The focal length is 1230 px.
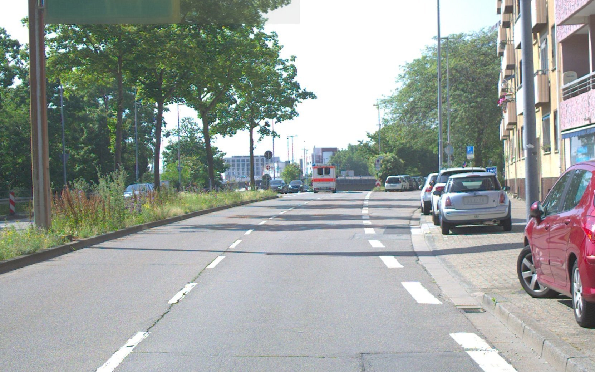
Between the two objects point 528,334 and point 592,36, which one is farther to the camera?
point 592,36

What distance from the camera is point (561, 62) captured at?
4543 cm

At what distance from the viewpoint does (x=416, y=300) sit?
50.7 feet

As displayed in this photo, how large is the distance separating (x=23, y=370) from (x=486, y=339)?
172 inches

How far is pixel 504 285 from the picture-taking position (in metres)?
17.1

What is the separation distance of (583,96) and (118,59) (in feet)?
49.2

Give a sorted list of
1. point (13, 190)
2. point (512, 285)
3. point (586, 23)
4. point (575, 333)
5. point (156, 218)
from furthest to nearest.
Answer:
point (13, 190), point (156, 218), point (586, 23), point (512, 285), point (575, 333)

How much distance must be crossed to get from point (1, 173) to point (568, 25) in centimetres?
3953

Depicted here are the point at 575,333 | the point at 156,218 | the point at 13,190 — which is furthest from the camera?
the point at 13,190

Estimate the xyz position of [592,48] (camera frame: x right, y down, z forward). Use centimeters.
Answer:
(933, -432, 3898)

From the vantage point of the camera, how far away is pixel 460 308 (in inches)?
570

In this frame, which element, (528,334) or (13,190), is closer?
(528,334)

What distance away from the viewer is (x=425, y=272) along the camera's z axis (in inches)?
788

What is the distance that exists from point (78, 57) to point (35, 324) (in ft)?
87.5

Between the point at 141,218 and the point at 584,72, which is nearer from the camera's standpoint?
the point at 141,218

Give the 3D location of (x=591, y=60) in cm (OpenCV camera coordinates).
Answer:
(932, -395, 3895)

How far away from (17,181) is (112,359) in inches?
2675

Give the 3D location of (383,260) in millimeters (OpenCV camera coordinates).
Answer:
(1585, 1367, 22590)

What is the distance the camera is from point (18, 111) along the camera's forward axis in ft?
236

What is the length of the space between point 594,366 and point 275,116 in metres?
69.4

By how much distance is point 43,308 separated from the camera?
14530mm

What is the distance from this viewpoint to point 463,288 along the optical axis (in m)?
17.0

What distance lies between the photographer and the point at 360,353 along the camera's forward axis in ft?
35.0
